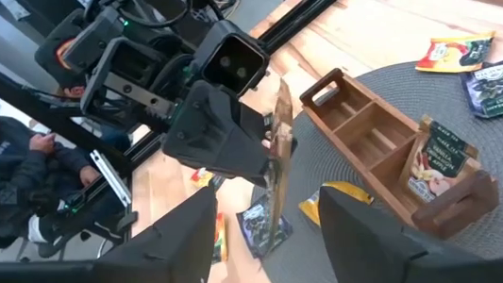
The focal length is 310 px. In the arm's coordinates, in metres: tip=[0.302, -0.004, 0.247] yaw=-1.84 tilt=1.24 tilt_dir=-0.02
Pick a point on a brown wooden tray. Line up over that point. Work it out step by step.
Brown wooden tray: at (371, 131)
Going straight down, the gripper lands: below the image
Gap right in the image ≈ 0.026 m
Gap up in the image ≈ 0.238 m
Image right, in the arm's axes = (cos(yaw), sin(yaw)) = (cos(-1.84), sin(-1.84)) = (-0.266, -0.964)
Image up, in the arm's axes = (-sin(yaw), cos(yaw)) = (0.964, -0.266)
Move = gap right × image right + gap up × image up = 0.026 × (-0.266, -0.964) + 0.238 × (0.964, -0.266) = (0.223, -0.088) m
New position = tip + move = (0.302, -0.004) + (0.223, -0.088) = (0.525, -0.092) m
Length of the move = √(0.223² + (-0.088)²) = 0.240 m
Lined up before moving (within 0.02 m)? 0.240 ≥ 0.02, so no
